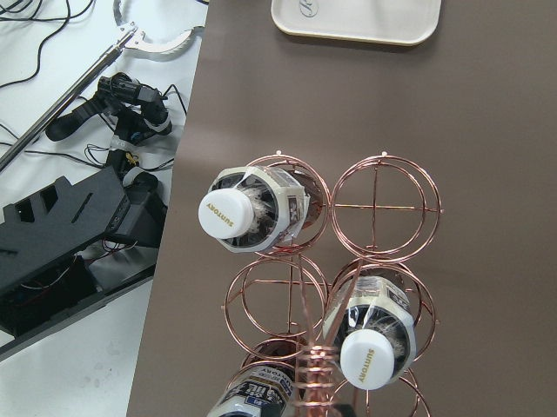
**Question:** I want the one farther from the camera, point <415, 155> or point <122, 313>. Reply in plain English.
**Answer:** Point <122, 313> lies farther out.

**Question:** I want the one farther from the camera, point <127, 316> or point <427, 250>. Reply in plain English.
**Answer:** Point <127, 316> lies farther out.

